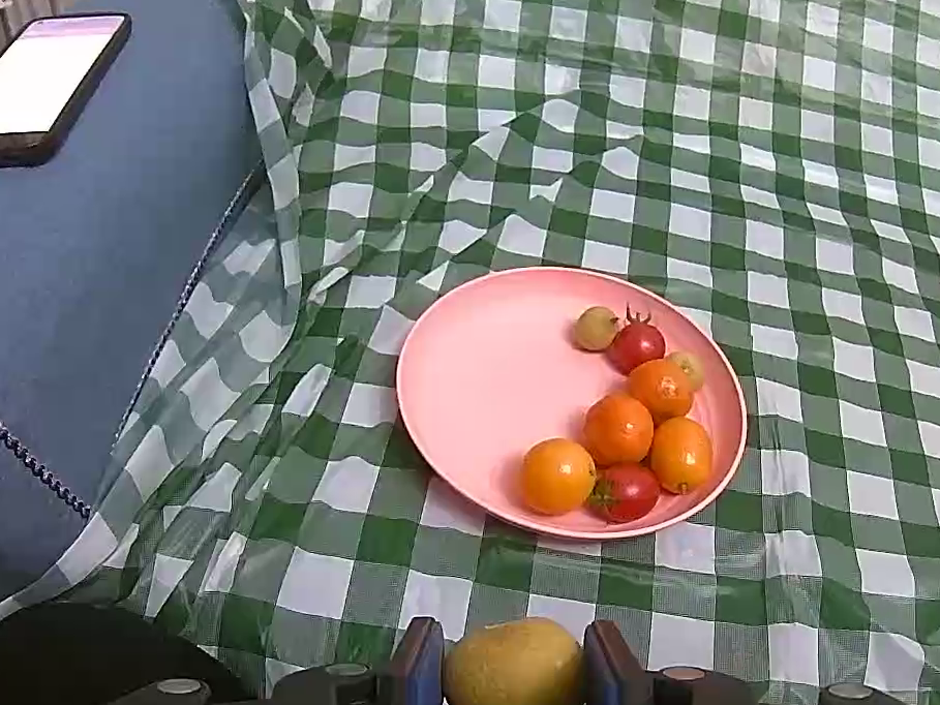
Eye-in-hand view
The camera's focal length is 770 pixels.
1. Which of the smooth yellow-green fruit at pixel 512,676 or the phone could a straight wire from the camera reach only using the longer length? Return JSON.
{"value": "the phone"}
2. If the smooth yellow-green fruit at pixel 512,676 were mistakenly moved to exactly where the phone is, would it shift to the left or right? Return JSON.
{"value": "left"}
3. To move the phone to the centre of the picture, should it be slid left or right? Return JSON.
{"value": "right"}
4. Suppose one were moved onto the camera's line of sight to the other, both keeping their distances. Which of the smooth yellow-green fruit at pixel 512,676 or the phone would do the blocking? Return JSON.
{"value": "the smooth yellow-green fruit"}
